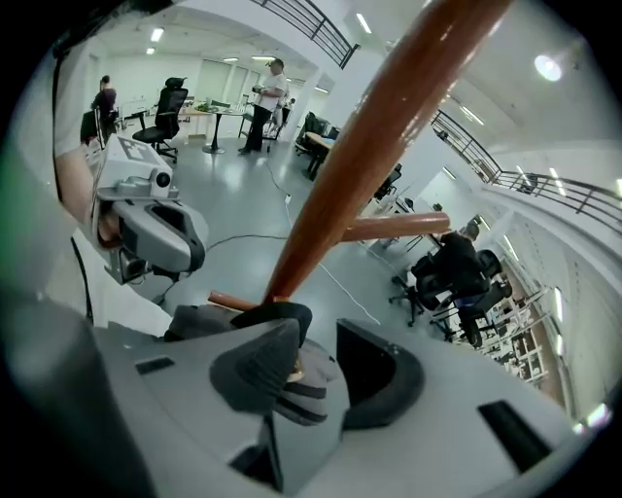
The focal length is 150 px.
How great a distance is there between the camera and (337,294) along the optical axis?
145.7cm

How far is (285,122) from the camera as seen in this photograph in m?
3.602

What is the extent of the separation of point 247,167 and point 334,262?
218.6 cm

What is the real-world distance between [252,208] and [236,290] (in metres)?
1.050

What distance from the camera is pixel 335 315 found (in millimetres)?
1297

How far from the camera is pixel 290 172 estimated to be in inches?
107.86

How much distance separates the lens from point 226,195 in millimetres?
1666

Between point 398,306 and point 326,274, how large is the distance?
1098mm

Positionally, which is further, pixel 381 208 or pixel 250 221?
pixel 381 208

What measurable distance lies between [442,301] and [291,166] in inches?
135.99

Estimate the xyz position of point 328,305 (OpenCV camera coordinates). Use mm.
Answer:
(133, 564, 1334)

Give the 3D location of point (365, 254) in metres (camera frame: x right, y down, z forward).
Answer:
(0.746, 0.112, 2.076)

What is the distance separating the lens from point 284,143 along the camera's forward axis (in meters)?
3.915

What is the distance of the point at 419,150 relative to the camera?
306.4cm

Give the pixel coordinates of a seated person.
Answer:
(453, 262)

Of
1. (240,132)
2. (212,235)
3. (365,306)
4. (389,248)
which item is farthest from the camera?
(240,132)

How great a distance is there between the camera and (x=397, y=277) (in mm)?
1934

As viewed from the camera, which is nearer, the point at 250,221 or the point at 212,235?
the point at 212,235
